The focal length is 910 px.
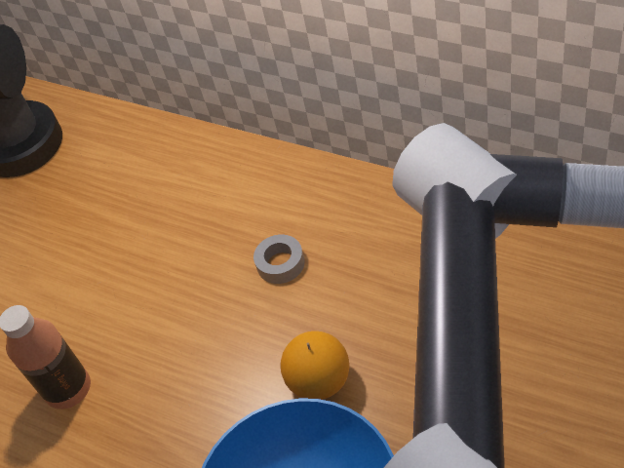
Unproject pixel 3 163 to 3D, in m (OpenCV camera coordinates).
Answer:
(-0.400, -0.092, 1.192)

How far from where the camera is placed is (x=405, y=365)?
3.104 feet

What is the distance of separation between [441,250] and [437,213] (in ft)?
0.119

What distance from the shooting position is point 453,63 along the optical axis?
112.2cm

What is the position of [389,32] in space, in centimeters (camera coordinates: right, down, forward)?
(9.6, -25.0, 113.1)

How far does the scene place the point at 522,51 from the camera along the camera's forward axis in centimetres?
105.7

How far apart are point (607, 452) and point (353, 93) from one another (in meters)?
0.605

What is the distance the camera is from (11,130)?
1.186 metres

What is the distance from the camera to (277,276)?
1.026 m

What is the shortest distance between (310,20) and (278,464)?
0.579 meters

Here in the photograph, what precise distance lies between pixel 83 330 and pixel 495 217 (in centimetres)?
57.8

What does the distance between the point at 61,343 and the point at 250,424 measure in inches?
8.49

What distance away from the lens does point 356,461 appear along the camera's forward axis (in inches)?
34.17

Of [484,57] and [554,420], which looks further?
[484,57]

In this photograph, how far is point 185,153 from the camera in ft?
3.913

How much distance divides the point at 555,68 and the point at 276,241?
0.380 m

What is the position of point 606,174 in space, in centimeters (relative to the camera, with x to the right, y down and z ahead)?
(19.9, -4.1, 61.4)

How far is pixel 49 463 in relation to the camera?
3.099ft

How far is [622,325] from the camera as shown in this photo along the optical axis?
933mm
